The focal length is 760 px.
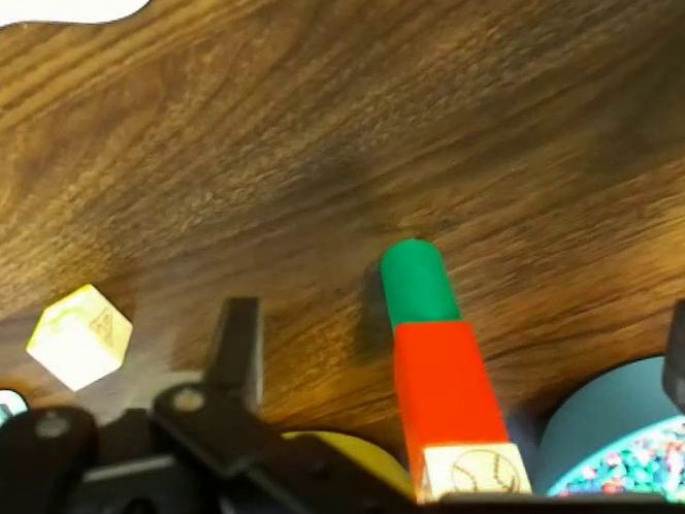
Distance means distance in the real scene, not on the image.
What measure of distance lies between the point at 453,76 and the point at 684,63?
9.2cm

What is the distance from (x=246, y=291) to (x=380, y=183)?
0.084m

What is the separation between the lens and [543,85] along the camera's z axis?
0.303 metres

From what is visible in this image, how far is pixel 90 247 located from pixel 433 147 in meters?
0.157

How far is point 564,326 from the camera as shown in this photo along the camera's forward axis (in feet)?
1.252

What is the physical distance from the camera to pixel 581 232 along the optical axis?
348 millimetres

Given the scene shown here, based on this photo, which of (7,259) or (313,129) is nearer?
(313,129)

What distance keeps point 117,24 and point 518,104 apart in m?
0.160

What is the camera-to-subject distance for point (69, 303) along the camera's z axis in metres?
0.340

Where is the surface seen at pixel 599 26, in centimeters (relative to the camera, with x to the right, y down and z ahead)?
(9.8, -8.8, 29.1)

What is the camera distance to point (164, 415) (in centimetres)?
11.1

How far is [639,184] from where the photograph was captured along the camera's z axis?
335 mm

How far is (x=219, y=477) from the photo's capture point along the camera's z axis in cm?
9.8

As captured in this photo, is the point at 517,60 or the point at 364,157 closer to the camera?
the point at 517,60

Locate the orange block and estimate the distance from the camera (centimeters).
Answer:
[449, 386], 26.6 centimeters

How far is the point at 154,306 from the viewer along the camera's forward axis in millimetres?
356

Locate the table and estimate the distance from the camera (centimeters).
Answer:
(376, 75), 29.6 centimeters

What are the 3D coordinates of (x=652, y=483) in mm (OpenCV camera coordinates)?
(159, 116, 396)

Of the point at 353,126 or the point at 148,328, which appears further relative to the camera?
the point at 148,328
